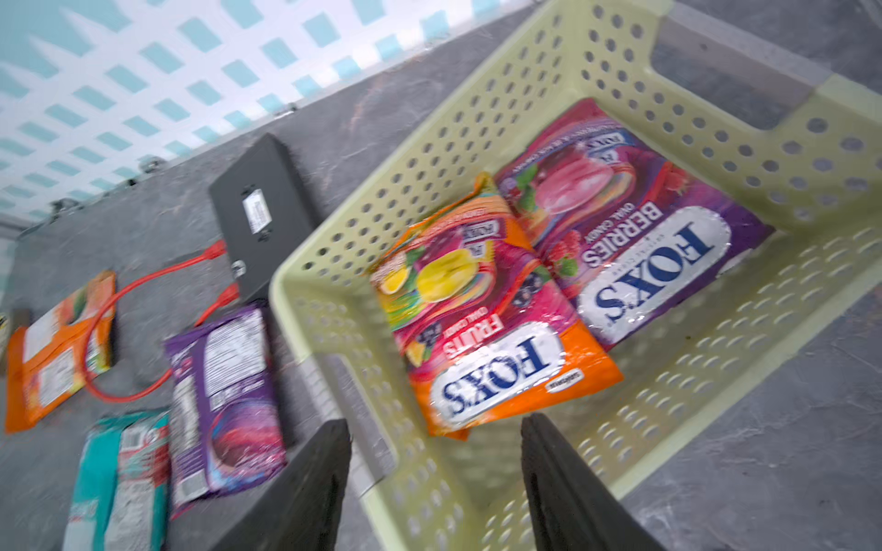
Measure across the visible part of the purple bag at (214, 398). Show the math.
Physical span ≈ 15.5 cm
Edges: (202, 326), (230, 493)
Span in the image = √((230 - 202)² + (493 - 326)²) = 169 px
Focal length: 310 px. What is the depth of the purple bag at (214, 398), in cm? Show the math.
Depth = focal length · physical span / span in the image = 310 · 15.5 / 169 = 28.4 cm
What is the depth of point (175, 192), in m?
0.434
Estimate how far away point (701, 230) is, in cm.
19.2
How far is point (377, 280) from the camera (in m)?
0.262
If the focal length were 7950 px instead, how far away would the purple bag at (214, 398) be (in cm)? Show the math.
Depth = focal length · physical span / span in the image = 7950 · 15.5 / 169 = 729.1 cm
